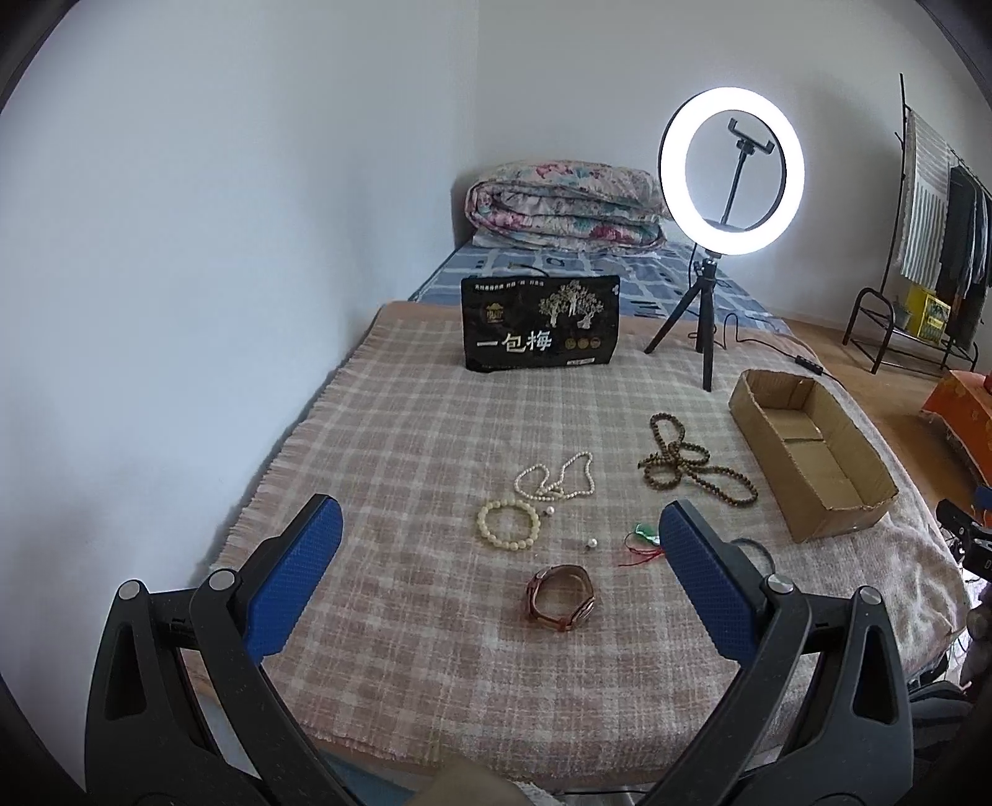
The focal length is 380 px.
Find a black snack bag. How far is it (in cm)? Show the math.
Location: (540, 329)
Edge pixels: (462, 324), (619, 322)
Apparent span = √((619 - 462)² + (324 - 322)²) = 157 px
Physical span ≈ 23.9 cm
Depth = focal length · physical span / apparent span = 380 · 23.9 / 157 = 57.8 cm
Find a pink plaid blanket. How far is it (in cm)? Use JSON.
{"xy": [403, 434], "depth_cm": 45.1}
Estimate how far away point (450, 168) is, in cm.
112.4
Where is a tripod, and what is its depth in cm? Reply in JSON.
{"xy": [707, 310], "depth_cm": 53.2}
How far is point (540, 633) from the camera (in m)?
0.26
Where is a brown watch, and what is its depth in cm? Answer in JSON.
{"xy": [562, 599], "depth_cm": 28.7}
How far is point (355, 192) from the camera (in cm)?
56.3
